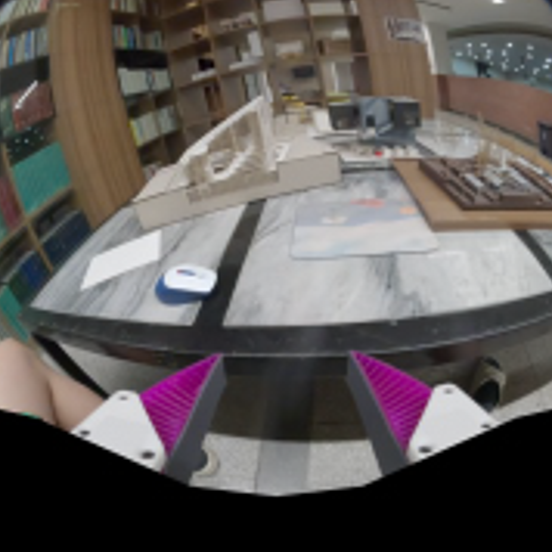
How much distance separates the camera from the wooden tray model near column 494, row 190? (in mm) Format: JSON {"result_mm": 438}
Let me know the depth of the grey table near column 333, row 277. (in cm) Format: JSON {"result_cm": 38.9}
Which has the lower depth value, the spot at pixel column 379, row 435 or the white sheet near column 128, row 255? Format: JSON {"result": "spot at pixel column 379, row 435"}
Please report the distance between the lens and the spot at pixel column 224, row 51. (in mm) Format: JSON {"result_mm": 2329}
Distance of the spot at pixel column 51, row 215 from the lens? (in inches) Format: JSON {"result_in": 55.3}
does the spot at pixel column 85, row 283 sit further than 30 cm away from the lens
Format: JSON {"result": true}
